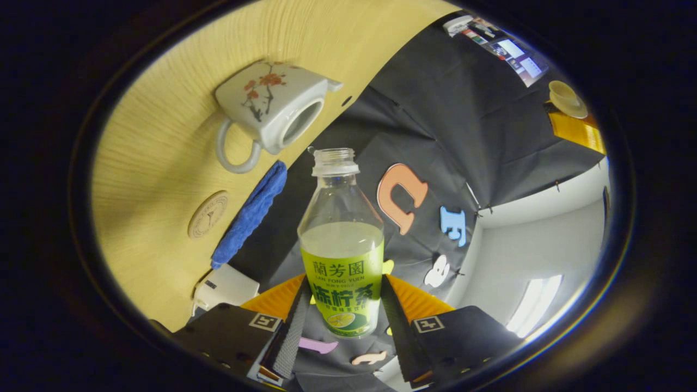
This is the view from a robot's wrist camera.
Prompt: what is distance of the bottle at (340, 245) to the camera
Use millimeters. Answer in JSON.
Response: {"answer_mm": 103}

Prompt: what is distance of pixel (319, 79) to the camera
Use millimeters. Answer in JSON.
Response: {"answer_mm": 79}

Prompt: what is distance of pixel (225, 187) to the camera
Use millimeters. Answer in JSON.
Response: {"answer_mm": 224}

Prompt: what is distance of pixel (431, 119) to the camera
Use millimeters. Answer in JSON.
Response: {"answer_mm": 828}

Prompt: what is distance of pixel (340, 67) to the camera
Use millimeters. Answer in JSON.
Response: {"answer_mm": 241}

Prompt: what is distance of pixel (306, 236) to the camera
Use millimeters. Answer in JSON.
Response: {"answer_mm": 112}

